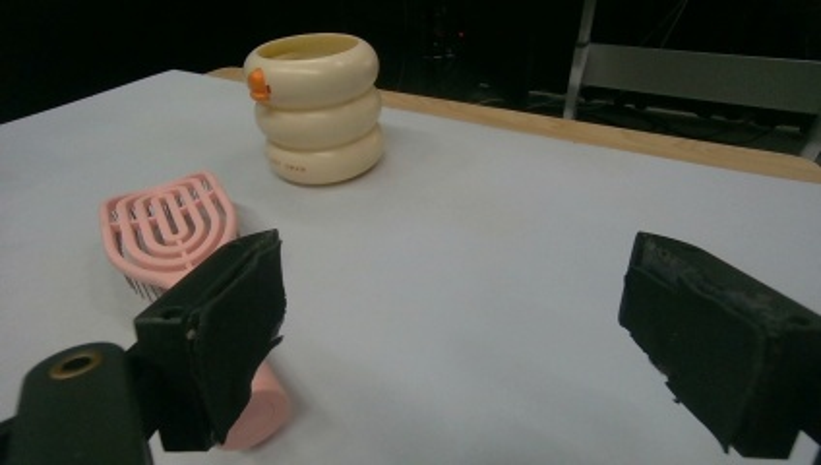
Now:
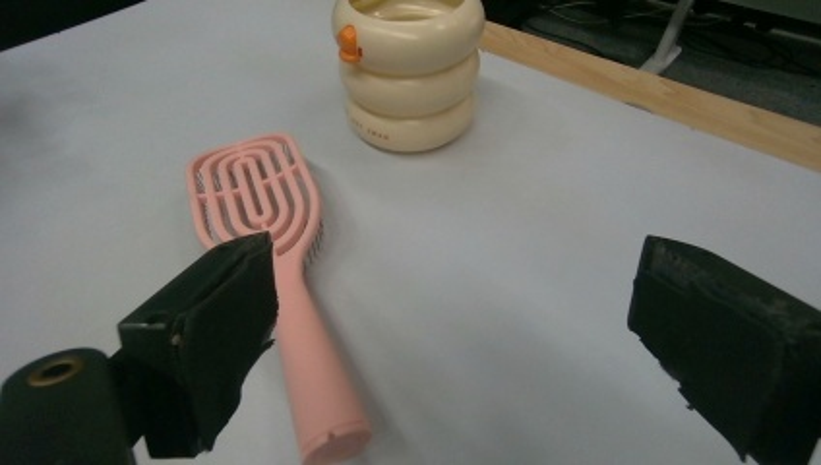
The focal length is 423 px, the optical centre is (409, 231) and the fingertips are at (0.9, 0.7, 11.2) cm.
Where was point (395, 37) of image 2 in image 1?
[300, 74]
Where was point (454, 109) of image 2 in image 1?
[363, 140]
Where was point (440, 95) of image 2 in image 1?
[347, 126]
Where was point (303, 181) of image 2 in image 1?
[220, 203]
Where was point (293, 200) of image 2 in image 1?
[209, 219]
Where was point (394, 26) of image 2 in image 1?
[298, 64]
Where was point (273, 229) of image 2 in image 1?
[189, 244]
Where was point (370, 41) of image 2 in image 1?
[277, 79]
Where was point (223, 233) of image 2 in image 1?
[138, 253]
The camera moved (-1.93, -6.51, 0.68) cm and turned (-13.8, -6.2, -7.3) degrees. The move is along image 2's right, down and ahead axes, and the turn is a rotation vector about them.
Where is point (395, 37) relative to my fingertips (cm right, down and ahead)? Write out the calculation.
In image 1: (300, 74)
Lens distortion: small
Without the rotation = (300, 74) rotated by (13.8, 6.2, 7.3) degrees = (366, -63)
Disparity in y = -63 - 37 = -100 px
Pixels from centre = -63 - 231 = -294 px
Depth = (focal length * move down - pixels from centre * move ahead) / disparity = (423 * (-6.51) - (-294) * 0.68) / (-100) = (-2753.73 - (-199.92)) / (-100) = -2553.81 / (-100) = 25.5 cm
Right of the camera = (x - centre x) * depth / focal length = (395 - 409) * 25.5 / 423 = -0.8 cm
Down from the camera = (y - centre y) * depth / focal length = (37 - 231) * 25.5 / 423 = -11.7 cm
Offset = (right, down, depth) - fingertips = (-0.8, -11.7, 25.5) - (0.9, 0.7, 11.2) = (-1.7, -12.4, 14.3) cm
Between the fingers? no
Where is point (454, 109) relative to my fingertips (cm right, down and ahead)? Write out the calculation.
In image 1: (363, 140)
Lens distortion: small
Without the rotation = (363, 140) rotated by (13.8, 6.2, 7.3) degrees = (427, 23)
Disparity in y = 23 - 109 = -86 px
Pixels from centre = 23 - 231 = -208 px
Depth = (focal length * move down - pixels from centre * move ahead) / disparity = (423 * (-6.51) - (-208) * 0.68) / (-86) = (-2753.73 - (-141.44)) / (-86) = -2612.29 / (-86) = 30.4 cm
Right of the camera = (x - centre x) * depth / focal length = (454 - 409) * 30.4 / 423 = 3.2 cm
Down from the camera = (y - centre y) * depth / focal length = (109 - 231) * 30.4 / 423 = -8.8 cm
Offset = (right, down, depth) - fingertips = (3.2, -8.8, 30.4) - (0.9, 0.7, 11.2) = (2.3, -9.5, 19.2) cm
Between the fingers? no
